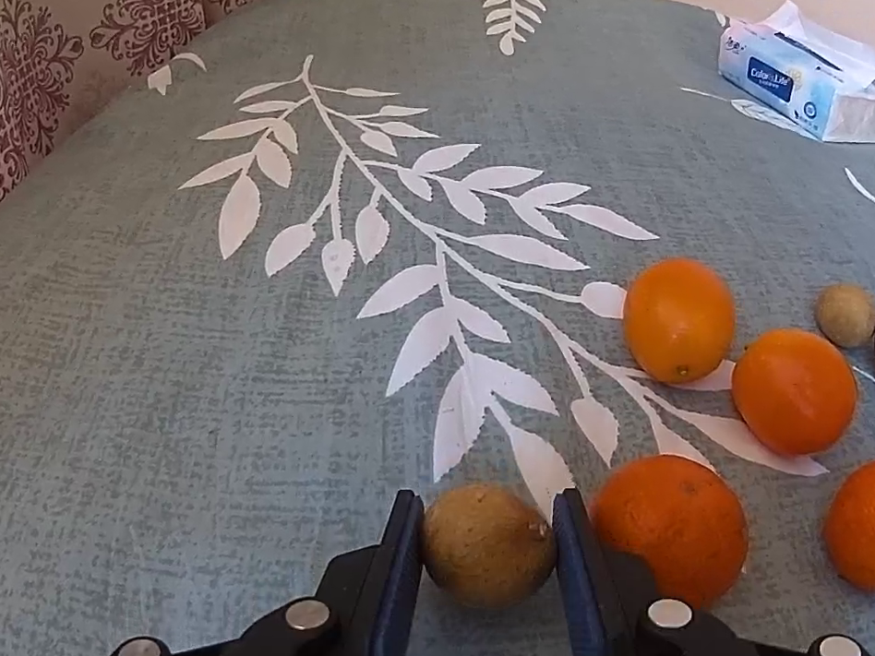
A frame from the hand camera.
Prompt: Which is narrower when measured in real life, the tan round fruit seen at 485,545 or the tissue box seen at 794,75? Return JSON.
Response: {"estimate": "tan round fruit"}

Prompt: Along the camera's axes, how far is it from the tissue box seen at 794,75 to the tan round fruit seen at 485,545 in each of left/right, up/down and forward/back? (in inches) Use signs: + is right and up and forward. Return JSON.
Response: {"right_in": -8.8, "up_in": -9.6, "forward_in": -9.0}

